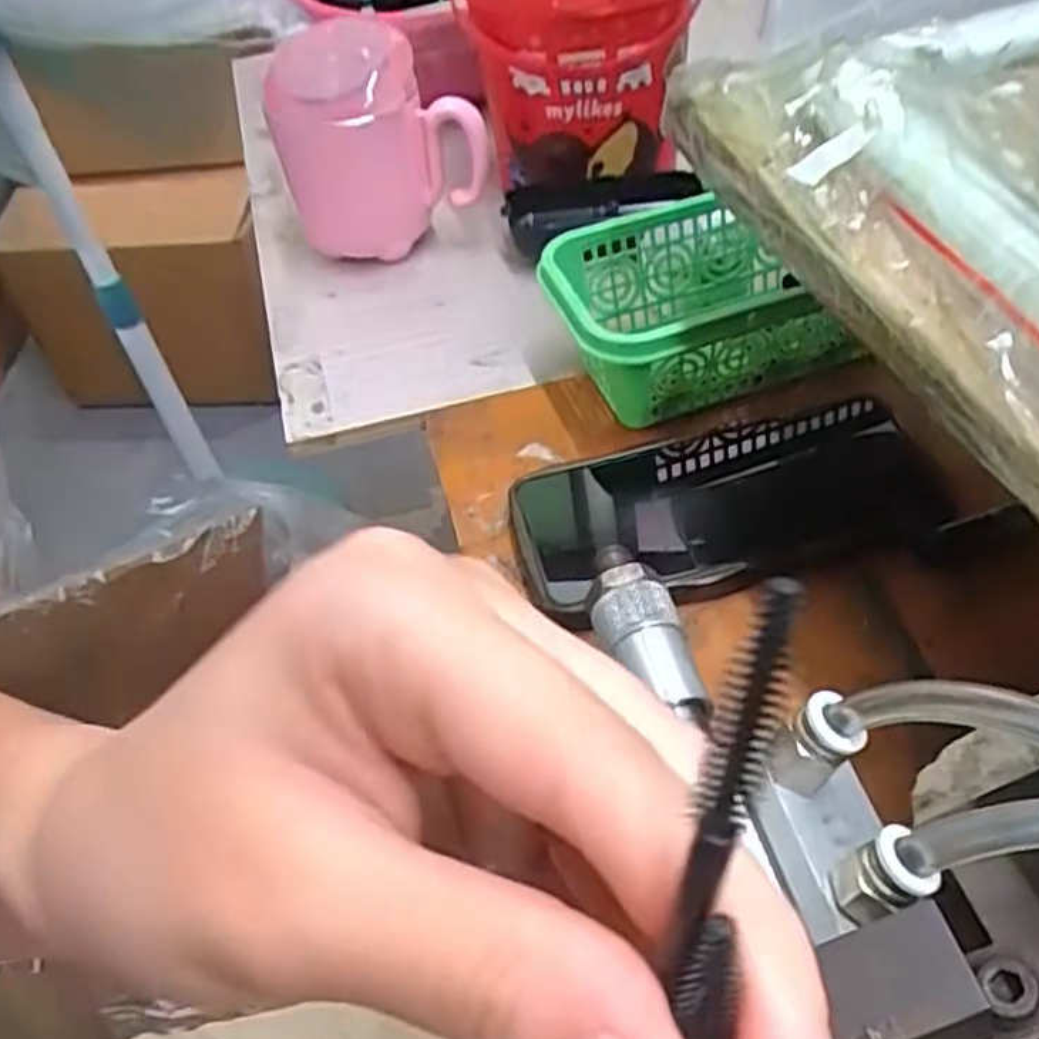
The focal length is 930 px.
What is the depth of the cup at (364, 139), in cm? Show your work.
Edge pixels: (373, 17), (373, 262)
Real span ≈ 13.1 cm
Span in pixels = 262 - 17 = 245 px
Distance from the camera = focal length * real span / span in pixels = 930 * 13.1 / 245 = 49.7 cm
